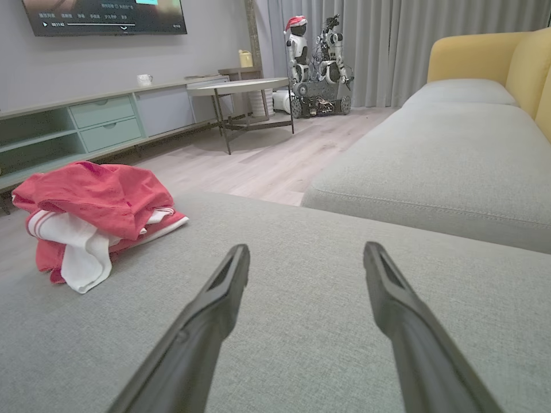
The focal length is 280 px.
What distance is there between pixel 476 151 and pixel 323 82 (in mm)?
2961

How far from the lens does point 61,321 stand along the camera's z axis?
302 mm

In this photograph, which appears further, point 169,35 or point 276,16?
point 276,16

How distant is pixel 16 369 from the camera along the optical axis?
0.259 metres

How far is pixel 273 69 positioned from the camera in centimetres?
404.5

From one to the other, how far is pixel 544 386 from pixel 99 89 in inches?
110.22

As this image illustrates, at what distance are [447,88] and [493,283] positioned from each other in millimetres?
1983

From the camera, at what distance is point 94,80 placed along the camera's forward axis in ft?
7.435

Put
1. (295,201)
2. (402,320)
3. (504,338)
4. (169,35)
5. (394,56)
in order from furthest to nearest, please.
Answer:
1. (394,56)
2. (169,35)
3. (295,201)
4. (504,338)
5. (402,320)

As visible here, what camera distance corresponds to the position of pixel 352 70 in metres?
3.395

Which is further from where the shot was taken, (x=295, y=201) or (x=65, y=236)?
(x=295, y=201)

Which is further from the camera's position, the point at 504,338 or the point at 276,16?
the point at 276,16

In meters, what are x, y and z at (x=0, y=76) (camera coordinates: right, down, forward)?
(-1.643, -0.780, 1.816)

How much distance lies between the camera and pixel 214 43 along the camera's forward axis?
3142mm

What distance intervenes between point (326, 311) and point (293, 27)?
3880 millimetres

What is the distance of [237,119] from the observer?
10.776 feet

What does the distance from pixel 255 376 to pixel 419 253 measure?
0.227m

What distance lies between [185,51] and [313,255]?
10.133ft

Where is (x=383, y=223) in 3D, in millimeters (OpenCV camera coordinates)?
(163, 26, 412)

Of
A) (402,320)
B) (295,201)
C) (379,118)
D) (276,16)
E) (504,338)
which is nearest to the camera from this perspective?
(402,320)

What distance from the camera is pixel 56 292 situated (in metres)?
0.351

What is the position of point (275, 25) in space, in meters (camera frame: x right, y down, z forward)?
(0.014, -2.355, 3.858)

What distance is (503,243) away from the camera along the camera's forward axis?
43.6 cm
